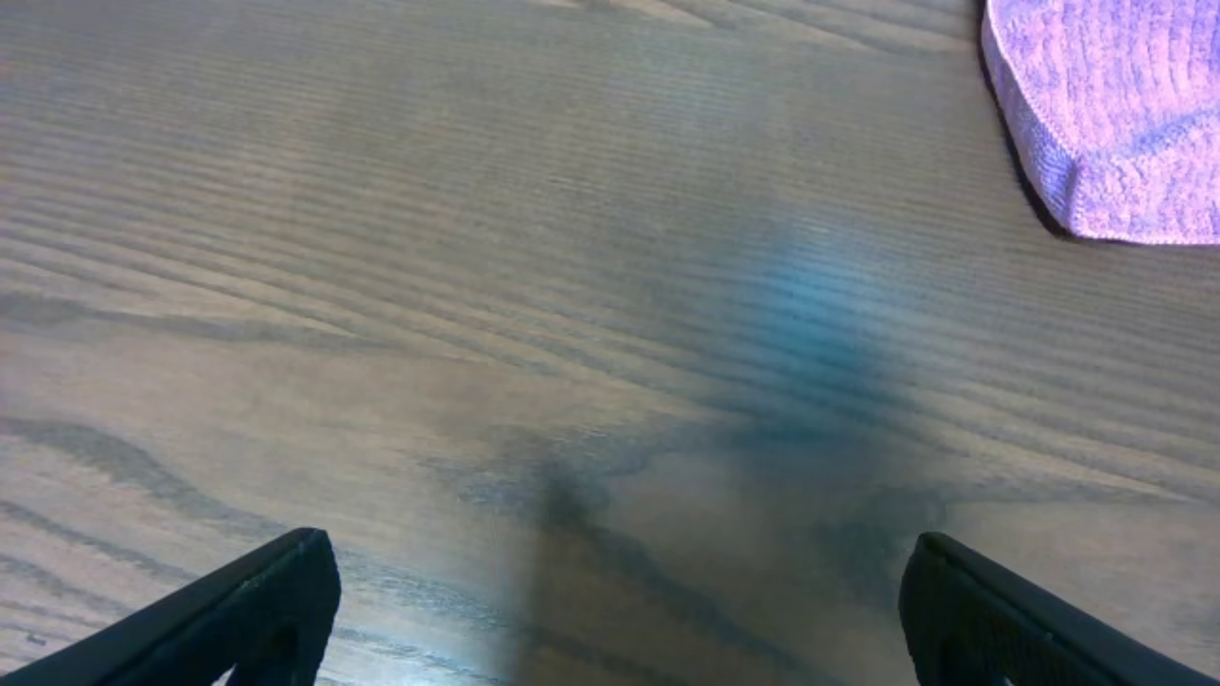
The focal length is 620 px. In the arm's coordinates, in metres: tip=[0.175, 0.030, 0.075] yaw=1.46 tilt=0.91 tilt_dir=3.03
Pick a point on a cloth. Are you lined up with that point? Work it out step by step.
Cloth: at (1125, 115)
Where the gripper would land if lowered straight down: (610, 602)
Gap right in the image ~ 0.197 m
Gap up in the image ~ 0.175 m
Image right, in the arm's axes = (cos(yaw), sin(yaw)) = (cos(1.46), sin(1.46)) = (0.111, 0.994)
Image up, in the arm's axes = (-sin(yaw), cos(yaw)) = (-0.994, 0.111)
Move = gap right * image right + gap up * image up = 0.197 * (0.111, 0.994) + 0.175 * (-0.994, 0.111) = (-0.152, 0.215) m
Target = tip + move = (0.175, 0.030) + (-0.152, 0.215) = (0.023, 0.245) m
Length of the move = sqrt((-0.152)**2 + 0.215**2) = 0.263 m
Lined up (within 0.02 m)? 0.263 >= 0.02, so no
